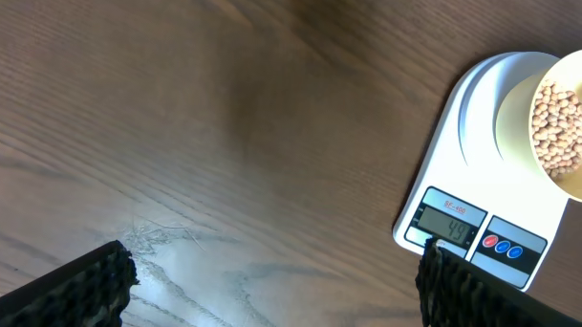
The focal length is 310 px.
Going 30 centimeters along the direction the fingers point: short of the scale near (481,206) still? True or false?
false
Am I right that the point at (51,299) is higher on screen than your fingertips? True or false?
False.
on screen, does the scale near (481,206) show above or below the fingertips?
In the image, the scale near (481,206) is above the fingertips.
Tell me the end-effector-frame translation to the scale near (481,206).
The gripper should go 18.9 centimeters right, 9.6 centimeters down and 16.7 centimeters forward.
